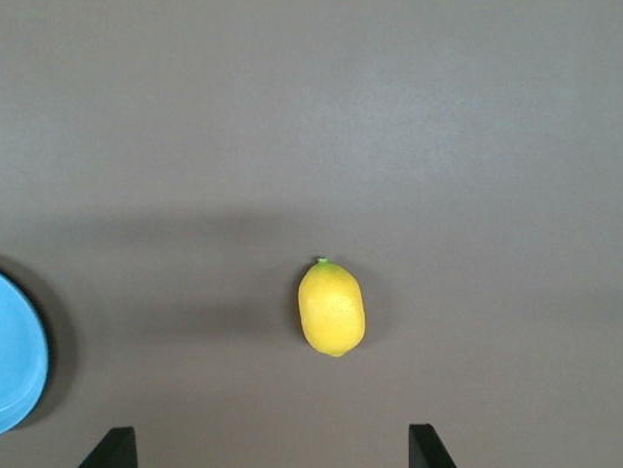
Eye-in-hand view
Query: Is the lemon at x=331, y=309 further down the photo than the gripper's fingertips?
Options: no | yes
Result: no
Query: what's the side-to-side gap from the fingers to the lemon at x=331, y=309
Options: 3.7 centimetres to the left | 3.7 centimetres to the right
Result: 3.7 centimetres to the right
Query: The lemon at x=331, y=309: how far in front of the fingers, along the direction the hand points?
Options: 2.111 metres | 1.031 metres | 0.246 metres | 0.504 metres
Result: 0.246 metres
